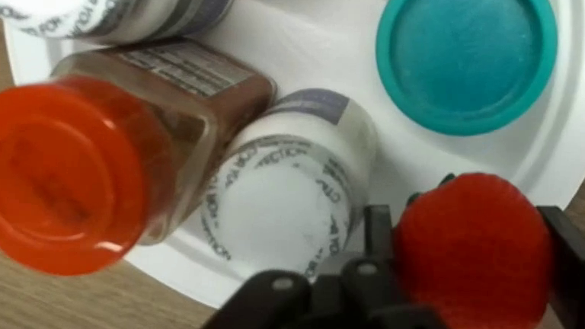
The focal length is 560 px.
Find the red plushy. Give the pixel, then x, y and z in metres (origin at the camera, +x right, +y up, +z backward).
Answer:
(478,270), at (0.046, -0.026, -0.133)

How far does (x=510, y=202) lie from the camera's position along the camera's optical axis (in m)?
0.14

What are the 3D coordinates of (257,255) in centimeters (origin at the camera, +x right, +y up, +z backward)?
(-0.9, -2.4, -14.7)

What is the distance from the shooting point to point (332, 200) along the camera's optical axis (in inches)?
5.64

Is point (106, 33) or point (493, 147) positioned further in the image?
point (493, 147)

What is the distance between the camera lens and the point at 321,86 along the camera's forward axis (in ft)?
0.72

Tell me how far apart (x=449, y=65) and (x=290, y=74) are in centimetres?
7.6

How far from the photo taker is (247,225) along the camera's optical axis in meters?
0.15

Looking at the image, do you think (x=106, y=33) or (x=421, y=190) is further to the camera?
(x=421, y=190)

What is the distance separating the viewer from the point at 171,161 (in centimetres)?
13.9

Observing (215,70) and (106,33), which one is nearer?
(106,33)

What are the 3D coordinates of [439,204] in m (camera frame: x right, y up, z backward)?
(0.039, -0.011, -0.143)

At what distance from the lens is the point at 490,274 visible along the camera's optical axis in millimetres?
133

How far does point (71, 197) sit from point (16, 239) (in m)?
0.02

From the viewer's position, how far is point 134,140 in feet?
0.42

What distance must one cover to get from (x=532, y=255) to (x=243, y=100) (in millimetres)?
102

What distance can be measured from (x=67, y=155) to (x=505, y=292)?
4.15 inches

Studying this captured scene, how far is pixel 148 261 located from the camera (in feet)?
0.76
